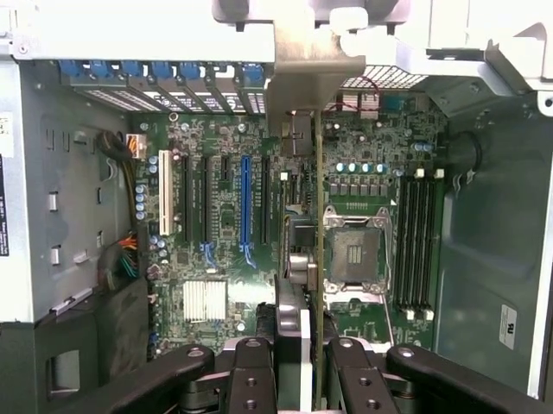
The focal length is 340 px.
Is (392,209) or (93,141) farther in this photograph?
(392,209)

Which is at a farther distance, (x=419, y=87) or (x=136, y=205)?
(x=136, y=205)

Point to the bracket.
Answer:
[304, 86]

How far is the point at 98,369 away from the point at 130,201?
163 mm

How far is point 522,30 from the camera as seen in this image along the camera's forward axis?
216mm

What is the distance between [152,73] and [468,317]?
1.085ft

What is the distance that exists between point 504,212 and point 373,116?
136 millimetres

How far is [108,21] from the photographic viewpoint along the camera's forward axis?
0.35 metres

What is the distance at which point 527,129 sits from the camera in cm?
22.7

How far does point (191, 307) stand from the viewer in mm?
360

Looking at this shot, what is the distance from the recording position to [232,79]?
23.8cm

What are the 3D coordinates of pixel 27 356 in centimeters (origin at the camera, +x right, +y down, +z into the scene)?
(-16.1, 9.5, 21.8)

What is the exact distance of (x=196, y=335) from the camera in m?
0.37

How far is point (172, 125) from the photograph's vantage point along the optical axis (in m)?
0.35

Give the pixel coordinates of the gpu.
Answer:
(319, 260)

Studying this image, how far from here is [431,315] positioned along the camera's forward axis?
1.145 feet

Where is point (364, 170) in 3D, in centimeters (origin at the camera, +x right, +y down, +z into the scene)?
(9.0, -4.1, 34.5)

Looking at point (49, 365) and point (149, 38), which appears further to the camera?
point (49, 365)

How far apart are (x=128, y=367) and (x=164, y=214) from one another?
5.71 inches
